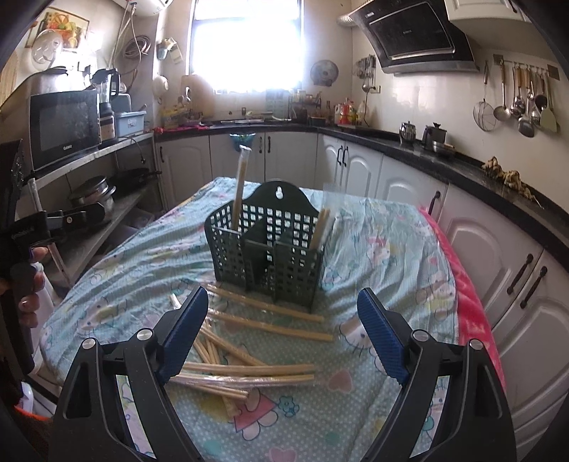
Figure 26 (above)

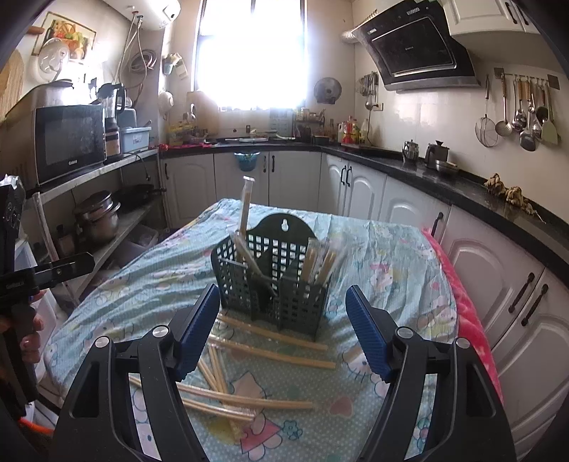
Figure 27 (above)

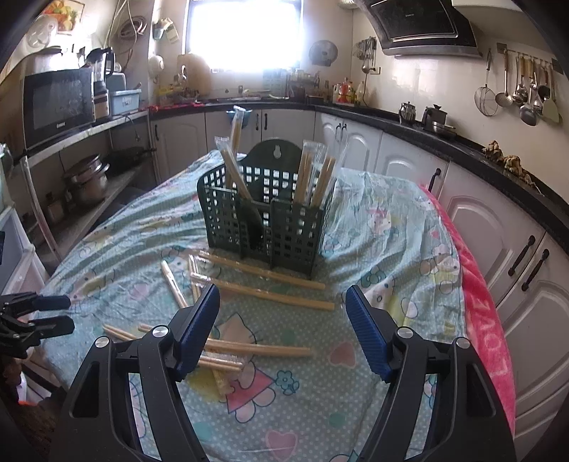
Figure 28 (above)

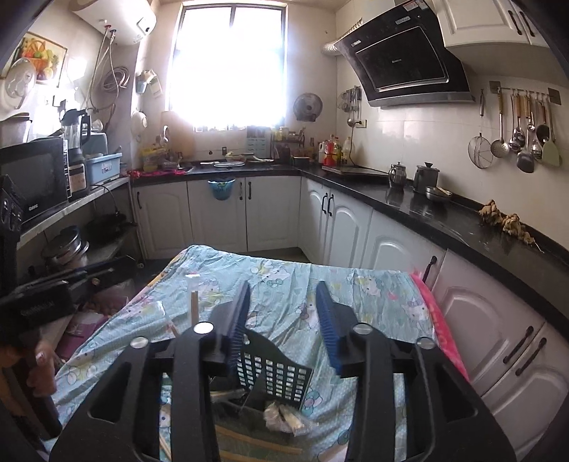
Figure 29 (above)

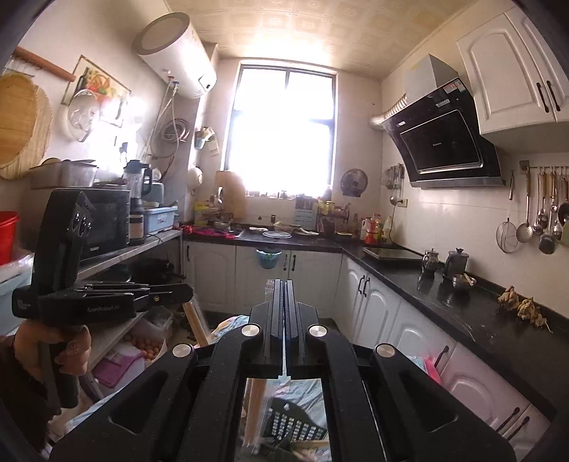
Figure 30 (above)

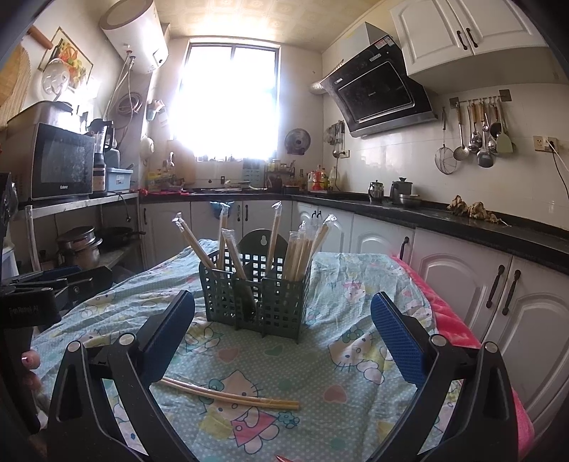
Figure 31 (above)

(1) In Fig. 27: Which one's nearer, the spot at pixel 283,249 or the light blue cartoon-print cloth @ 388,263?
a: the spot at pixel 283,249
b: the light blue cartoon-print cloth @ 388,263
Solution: a
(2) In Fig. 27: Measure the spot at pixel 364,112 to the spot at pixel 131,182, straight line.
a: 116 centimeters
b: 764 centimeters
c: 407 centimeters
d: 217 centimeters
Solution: d
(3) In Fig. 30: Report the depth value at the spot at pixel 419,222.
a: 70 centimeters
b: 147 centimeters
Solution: b
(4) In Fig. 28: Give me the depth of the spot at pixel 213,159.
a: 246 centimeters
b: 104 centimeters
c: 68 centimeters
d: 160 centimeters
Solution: c
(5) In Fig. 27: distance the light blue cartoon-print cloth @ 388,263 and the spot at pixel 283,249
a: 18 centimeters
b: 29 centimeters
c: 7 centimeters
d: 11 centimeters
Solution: b
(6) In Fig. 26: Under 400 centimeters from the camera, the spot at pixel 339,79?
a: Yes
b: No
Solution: a
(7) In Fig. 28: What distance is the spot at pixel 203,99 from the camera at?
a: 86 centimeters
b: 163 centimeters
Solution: b
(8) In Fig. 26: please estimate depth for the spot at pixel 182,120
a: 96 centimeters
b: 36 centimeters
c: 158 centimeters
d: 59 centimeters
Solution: c
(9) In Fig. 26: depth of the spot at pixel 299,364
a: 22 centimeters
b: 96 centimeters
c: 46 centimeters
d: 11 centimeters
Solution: a
